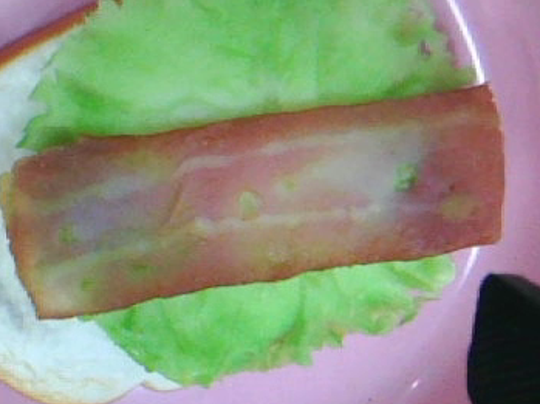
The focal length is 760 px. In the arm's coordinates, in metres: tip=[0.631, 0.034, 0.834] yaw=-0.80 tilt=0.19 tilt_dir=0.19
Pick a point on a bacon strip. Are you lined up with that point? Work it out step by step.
Bacon strip: pixel (119, 222)
Going straight down, the gripper lands at: (133, 206)
Error right in the picture ≈ -0.003 m
Error up in the picture ≈ -0.004 m
Picture right, in the arm's axes = (cos(yaw), sin(yaw)) = (cos(-0.80), sin(-0.80)) = (0.697, -0.717)
Picture up, in the arm's axes = (-sin(yaw), cos(yaw)) = (0.717, 0.697)
Move = error right × picture right + error up × picture up = -0.003 × (0.697, -0.717) + (-0.004) × (0.717, 0.697) = (-0.005, -0.001) m
Goal = tip + move = (0.631, 0.034) + (-0.005, -0.001) = (0.626, 0.033) m
Length of the move = √((-0.005)² + (-0.001)²) = 0.005 m
Lined up (within 0.02 m)? 0.005 < 0.02, so yes
